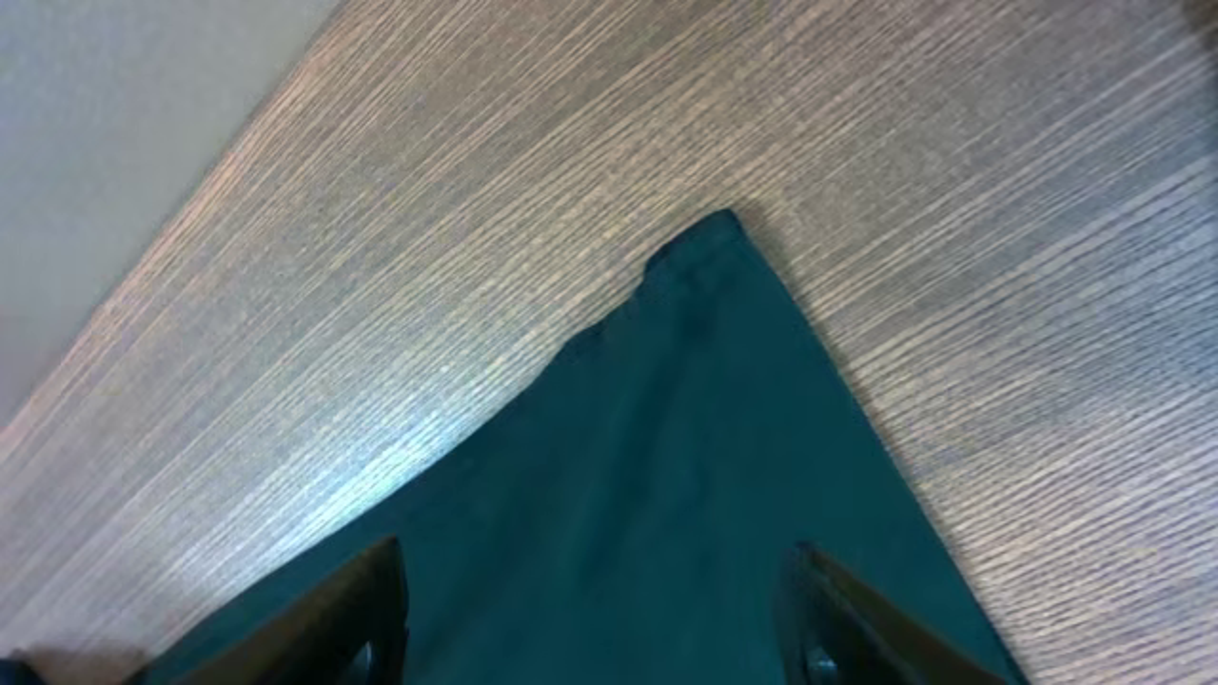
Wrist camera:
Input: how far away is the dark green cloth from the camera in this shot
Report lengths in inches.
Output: 8.5 inches
